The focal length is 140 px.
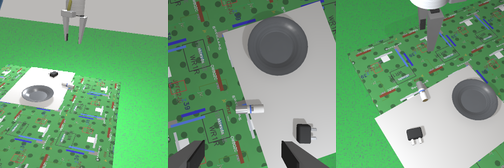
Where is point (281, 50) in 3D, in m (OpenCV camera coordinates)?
(0.077, -0.088, 0.377)

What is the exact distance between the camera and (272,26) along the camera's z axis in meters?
0.371

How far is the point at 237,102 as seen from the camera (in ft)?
1.207

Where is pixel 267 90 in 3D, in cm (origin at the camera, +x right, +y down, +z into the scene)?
(4.0, 1.8, 37.3)

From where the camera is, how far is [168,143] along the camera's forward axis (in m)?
0.352

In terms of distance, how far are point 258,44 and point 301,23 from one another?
0.437 feet

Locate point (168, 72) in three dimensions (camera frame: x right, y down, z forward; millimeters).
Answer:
(-220, -29, 361)

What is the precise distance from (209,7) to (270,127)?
35.8 cm

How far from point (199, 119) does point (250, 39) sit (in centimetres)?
24.3

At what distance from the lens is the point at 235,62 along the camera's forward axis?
372mm

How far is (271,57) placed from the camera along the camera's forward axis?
0.374 meters

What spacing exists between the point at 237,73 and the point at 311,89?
0.199 meters

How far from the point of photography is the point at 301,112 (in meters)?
0.376

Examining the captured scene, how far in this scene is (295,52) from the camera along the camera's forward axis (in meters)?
0.375

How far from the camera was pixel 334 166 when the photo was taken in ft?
3.769

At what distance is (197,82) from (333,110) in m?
0.363

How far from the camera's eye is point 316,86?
38.2 centimetres
